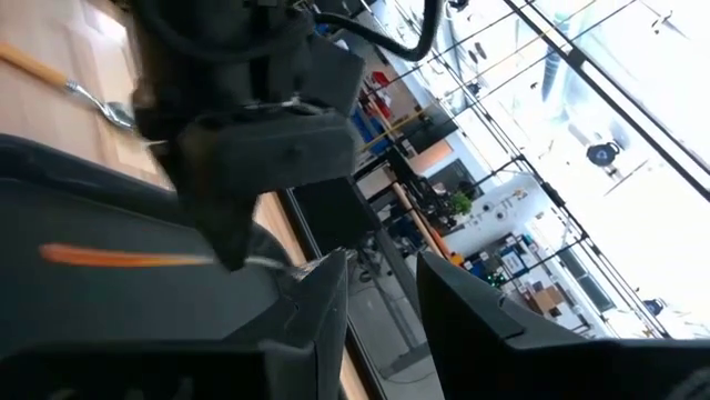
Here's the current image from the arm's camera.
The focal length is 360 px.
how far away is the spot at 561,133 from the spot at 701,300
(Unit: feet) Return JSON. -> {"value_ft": 6.0}
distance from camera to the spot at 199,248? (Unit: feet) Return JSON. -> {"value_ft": 1.2}
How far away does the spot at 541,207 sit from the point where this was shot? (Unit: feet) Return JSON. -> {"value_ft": 11.7}
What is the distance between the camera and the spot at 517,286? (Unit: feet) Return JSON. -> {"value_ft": 11.6}
